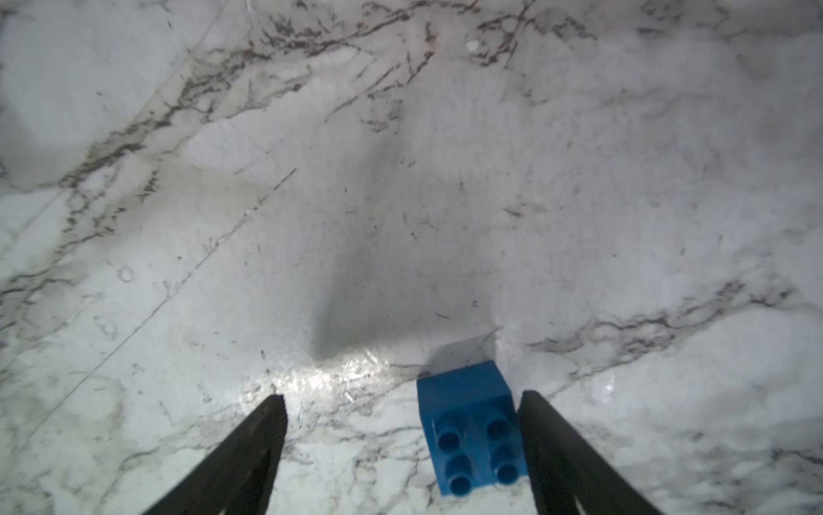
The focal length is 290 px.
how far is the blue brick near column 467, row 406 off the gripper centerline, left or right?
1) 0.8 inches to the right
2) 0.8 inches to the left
1

